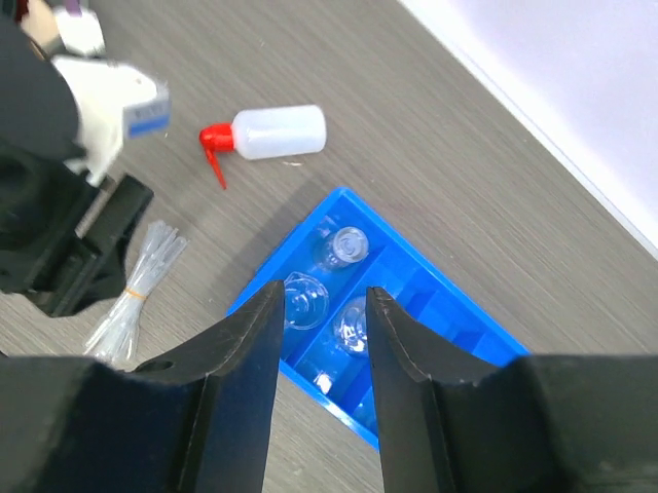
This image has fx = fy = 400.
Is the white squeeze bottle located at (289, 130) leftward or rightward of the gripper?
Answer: Left.
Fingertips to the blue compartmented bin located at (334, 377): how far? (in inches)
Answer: 14.6 in.
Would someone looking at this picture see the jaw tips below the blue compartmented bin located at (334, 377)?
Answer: No.
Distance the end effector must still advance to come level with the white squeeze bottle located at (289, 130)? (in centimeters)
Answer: 33.0 cm.
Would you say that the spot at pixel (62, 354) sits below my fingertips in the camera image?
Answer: Yes.
